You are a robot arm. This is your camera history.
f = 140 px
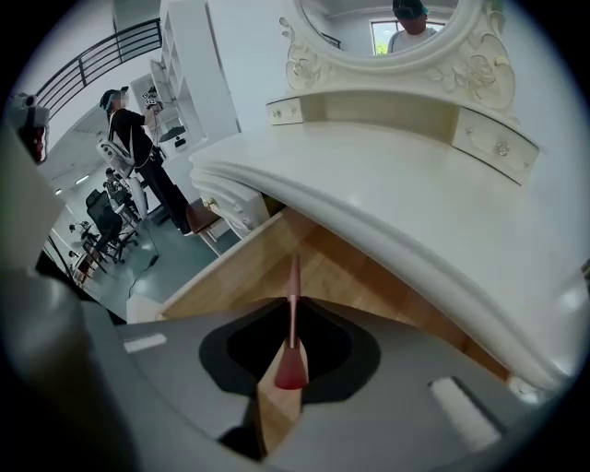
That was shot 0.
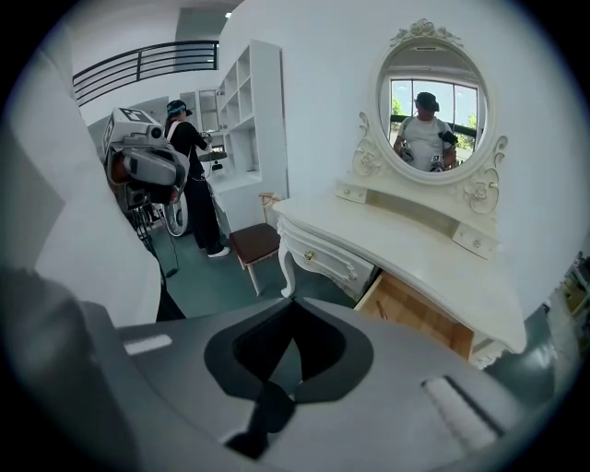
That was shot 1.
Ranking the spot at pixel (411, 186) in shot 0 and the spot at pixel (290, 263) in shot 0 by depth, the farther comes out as the spot at pixel (290, 263) in shot 0.
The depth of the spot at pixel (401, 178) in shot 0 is 9.9 cm.
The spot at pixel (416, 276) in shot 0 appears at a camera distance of 6.1 cm.
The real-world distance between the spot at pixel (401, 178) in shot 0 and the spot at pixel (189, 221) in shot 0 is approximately 102.1 cm.
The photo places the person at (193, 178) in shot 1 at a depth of 108.2 cm.
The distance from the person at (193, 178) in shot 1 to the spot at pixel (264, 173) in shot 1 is 69.8 cm.
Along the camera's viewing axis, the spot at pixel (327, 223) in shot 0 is 10.0 cm out.
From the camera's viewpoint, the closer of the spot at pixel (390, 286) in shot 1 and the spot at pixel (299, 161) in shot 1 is the spot at pixel (390, 286) in shot 1.
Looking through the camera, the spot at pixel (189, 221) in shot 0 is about 76.5 cm away.
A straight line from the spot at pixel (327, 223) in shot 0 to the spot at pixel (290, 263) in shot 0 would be 13.9 cm long.
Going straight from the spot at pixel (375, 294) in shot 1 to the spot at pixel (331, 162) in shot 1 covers 76.9 cm.
